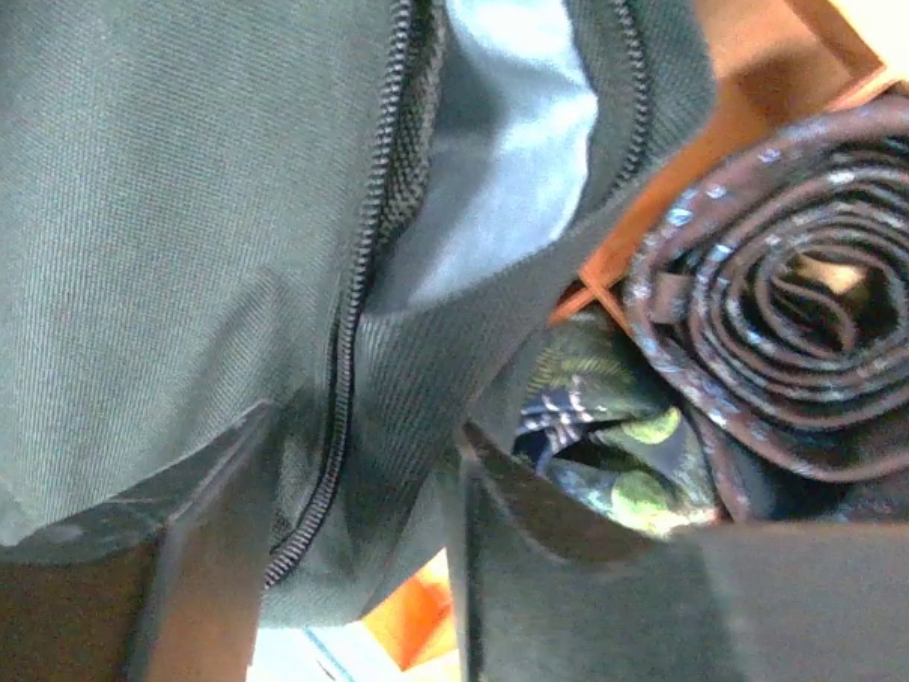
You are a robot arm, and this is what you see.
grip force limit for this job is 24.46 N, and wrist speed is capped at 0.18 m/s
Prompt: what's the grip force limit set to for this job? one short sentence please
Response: the grip force limit is 24.46 N.

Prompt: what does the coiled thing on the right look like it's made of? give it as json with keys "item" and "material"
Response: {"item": "coiled strip", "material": "fabric"}

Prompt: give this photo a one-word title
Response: zipper

Prompt: How far do I need to slide sideways to line up with the rolled dark patterned strip at [805, 306]? Tell me briefly.
Response: Just about 12 centimetres to the right.

Prompt: Hey, is the hand aimed at the bag at [53, 246] to within about 3 centimetres?
Response: no

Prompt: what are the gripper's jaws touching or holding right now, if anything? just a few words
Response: seems to be the grey zippered fabric

Prompt: The blue-green patterned cloth at [610, 426] closer than 20 centimetres to the fingertips?
Response: yes

